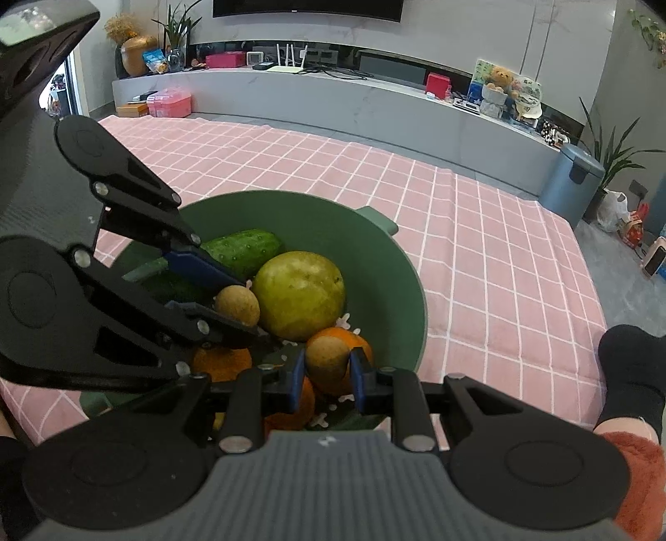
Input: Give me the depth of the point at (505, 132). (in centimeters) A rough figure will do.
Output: approx. 125 cm
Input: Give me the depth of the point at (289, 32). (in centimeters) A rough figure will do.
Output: approx. 145 cm
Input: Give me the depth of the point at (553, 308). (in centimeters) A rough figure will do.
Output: approx. 28 cm
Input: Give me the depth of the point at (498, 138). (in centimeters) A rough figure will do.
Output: approx. 129 cm
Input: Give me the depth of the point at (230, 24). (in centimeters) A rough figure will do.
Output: approx. 147 cm
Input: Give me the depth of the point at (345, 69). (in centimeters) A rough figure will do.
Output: approx. 154 cm
